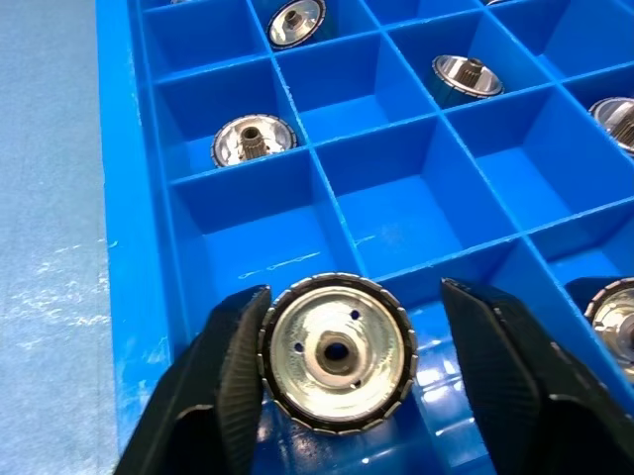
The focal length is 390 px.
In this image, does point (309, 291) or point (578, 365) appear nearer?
point (578, 365)

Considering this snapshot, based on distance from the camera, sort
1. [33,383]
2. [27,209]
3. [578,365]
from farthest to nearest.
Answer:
[27,209]
[33,383]
[578,365]

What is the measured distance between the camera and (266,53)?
0.586 ft

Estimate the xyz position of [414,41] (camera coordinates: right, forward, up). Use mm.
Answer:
(47, 186, 98)

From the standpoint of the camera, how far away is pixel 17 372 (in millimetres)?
153

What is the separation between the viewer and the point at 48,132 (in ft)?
0.739

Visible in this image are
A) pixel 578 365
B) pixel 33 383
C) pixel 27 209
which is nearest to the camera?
pixel 578 365

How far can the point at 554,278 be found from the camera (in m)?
0.119

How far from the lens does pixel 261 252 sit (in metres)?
0.164

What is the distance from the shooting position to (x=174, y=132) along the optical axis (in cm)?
17.3

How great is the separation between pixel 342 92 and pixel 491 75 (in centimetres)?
7.3

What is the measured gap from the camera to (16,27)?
28.0 centimetres

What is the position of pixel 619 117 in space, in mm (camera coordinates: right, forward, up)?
(130, 166, 55)

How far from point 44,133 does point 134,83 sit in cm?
13.1

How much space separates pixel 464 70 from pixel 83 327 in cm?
21.1

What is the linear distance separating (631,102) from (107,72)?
0.214 m

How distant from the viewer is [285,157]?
0.146 m

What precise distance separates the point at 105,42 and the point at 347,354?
0.149 meters

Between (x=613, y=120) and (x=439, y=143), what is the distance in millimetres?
79

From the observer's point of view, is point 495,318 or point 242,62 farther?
point 242,62

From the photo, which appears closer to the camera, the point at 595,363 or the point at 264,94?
the point at 595,363

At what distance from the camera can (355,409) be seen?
0.300 ft

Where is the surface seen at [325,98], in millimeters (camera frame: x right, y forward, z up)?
(4, 201, 75)
